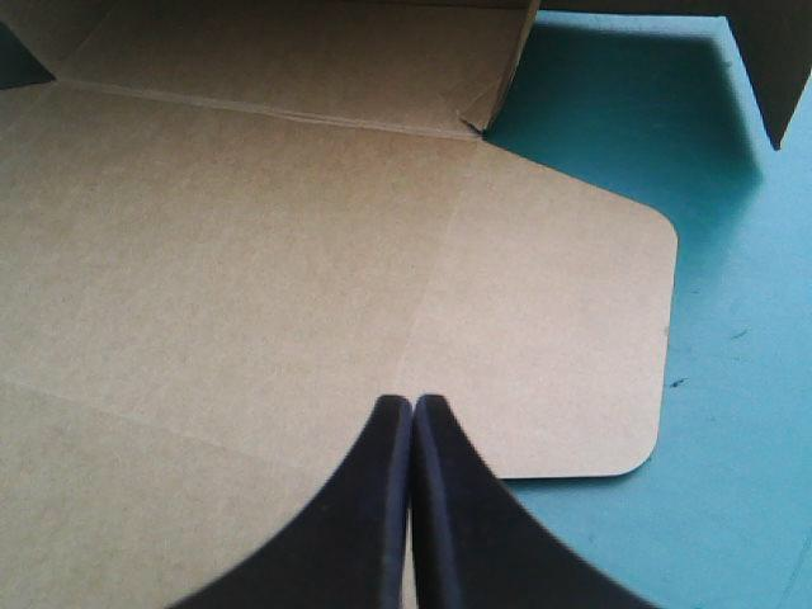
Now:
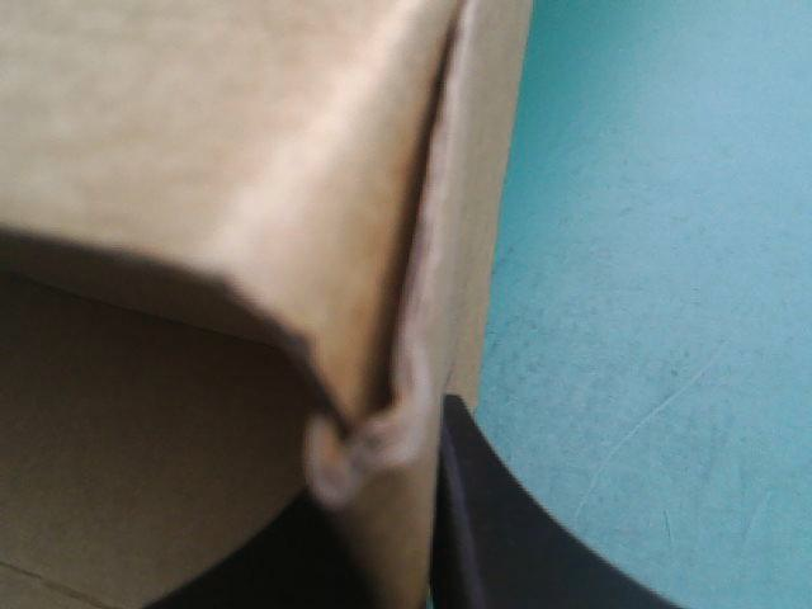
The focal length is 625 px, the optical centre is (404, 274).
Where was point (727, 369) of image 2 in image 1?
out of view
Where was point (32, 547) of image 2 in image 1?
[228, 94]
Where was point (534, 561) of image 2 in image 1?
on the gripper
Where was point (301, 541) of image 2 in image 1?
on the gripper
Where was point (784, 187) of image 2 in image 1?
out of view
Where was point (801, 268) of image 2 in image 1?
out of view
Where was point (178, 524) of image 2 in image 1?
[311, 67]
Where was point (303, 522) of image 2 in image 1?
on the gripper
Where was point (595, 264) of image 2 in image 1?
out of view
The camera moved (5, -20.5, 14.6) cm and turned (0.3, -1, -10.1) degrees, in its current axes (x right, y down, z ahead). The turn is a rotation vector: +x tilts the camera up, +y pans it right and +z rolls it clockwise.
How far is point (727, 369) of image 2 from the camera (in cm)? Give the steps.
In image 1: out of view, so can't triangulate
Depth ≈ 23.8 cm
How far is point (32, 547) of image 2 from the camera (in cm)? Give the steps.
In image 1: (228, 94)
Lens distortion: small
Without the rotation = (228, 94) rotated by (-0.3, 1, 10.1) degrees = (274, 71)
Disparity in y = 71 - 547 = -476 px
Pixels from centre = 71 - 274 = -203 px
Depth = (focal length · move down - pixels from centre · move ahead) / disparity = (625 · (-20.5) - (-203) · 14.6) / (-476) = (-12812.5 - (-2963.8)) / (-476) = -9848.7 / (-476) = 20.7 cm
